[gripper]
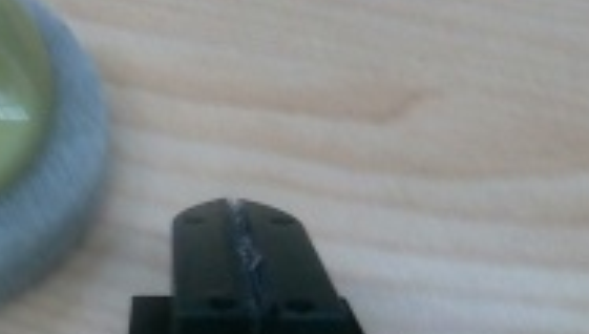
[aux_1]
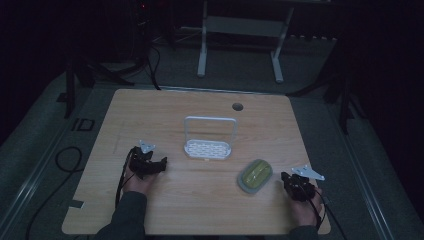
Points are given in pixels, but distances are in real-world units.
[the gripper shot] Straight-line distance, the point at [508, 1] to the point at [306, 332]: 6 inches.
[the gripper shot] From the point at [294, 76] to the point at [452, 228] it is 2 inches.
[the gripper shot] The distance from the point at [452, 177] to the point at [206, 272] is 4 inches.
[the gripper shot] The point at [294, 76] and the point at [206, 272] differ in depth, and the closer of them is the point at [206, 272].
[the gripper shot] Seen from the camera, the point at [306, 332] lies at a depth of 3 inches.
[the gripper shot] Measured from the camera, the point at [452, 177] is 6 inches away.
